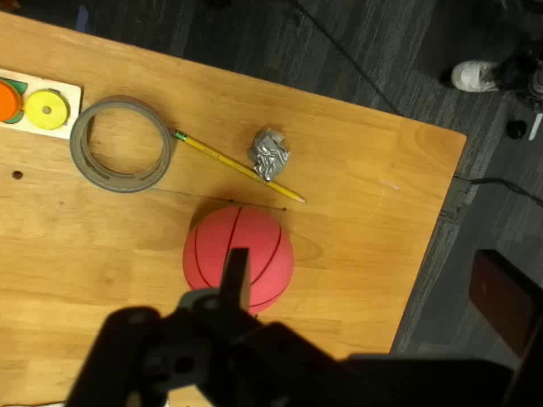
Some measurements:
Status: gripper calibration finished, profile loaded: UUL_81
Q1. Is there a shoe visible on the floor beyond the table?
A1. Yes, there is.

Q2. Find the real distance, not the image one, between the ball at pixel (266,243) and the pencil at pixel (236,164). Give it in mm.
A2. Estimated: 111 millimeters.

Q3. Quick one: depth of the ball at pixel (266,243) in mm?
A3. It's about 415 millimeters away.

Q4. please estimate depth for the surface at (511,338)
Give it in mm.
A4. It's roughly 131 millimeters from the lens.

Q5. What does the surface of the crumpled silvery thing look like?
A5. It is shiny and wrinkled, with many creases.

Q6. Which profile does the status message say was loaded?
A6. UUL_81

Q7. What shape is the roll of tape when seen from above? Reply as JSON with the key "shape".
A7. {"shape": "ring"}

